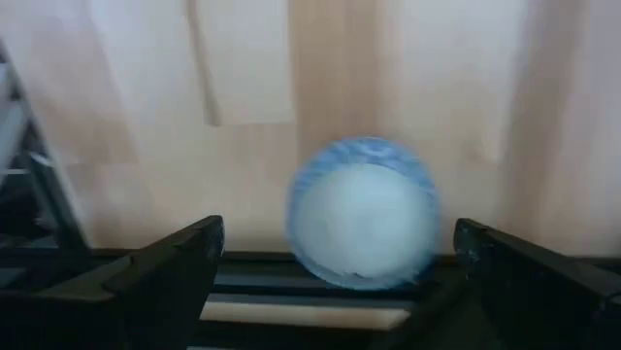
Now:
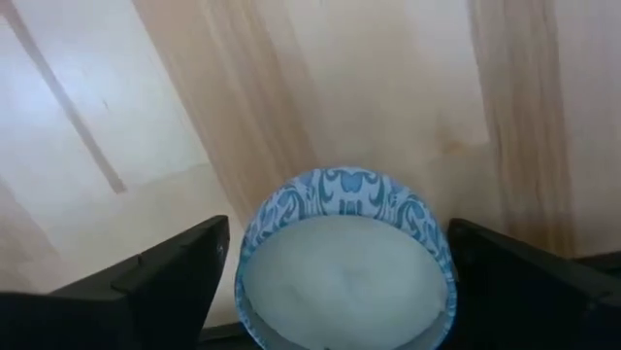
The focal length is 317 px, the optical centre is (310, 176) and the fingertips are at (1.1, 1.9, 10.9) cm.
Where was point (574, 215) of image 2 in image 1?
[541, 223]
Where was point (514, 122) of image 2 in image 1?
[519, 150]
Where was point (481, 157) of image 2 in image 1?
[491, 168]
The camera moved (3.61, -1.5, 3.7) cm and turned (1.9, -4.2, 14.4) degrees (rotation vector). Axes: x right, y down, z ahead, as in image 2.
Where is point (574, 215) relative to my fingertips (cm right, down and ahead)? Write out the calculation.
Match in image 1: (541, 223)
Lens distortion: small
Corrected for the turn = (541, 223) rotated by (-1.9, 4.2, -14.4) degrees = (585, 171)
Disparity in y = 171 - 215 = -44 px
Pixels from centre = 171 - 176 = -5 px
Depth = (focal length * move down - pixels from centre * move ahead) / disparity = (317 * (-1.5) - (-5) * 3.7) / (-44) = (-475.5 - (-18.5)) / (-44) = -457 / (-44) = 10.4 cm
Right of the camera = (x - centre x) * depth / focal length = (574 - 310) * 10.4 / 317 = 8.7 cm
Down from the camera = (y - centre y) * depth / focal length = (215 - 176) * 10.4 / 317 = 1.3 cm
From the fingertips = (right, down, depth) - fingertips = (8.7, 1.3, 10.4) - (1.1, 1.9, 10.9) = (7.6, -0.6, -0.5) cm
If I closed now, would that point be between the fingertips? no
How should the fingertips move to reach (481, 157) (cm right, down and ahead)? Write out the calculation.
Match in image 1: (491, 168)
Lens distortion: small
Corrected for the turn = (491, 168) rotated by (-1.9, 4.2, -14.4) degrees = (516, 129)
Disparity in x = 516 - 481 = 35 px
Pixels from centre = 516 - 310 = 206 px
Depth = (focal length * move right - pixels from centre * move ahead) / disparity = (317 * 3.61 - 206 * 3.7) / 35 = (1144.37 - 762.2) / 35 = 382.17 / 35 = 10.9 cm
Right of the camera = (x - centre x) * depth / focal length = (481 - 310) * 10.9 / 317 = 5.9 cm
Down from the camera = (y - centre y) * depth / focal length = (157 - 176) * 10.9 / 317 = -0.7 cm
From the fingertips = (right, down, depth) - fingertips = (5.9, -0.7, 10.9) - (1.1, 1.9, 10.9) = (4.8, -2.6, 0.0) cm
If I closed now, would that point be between the fingertips? no
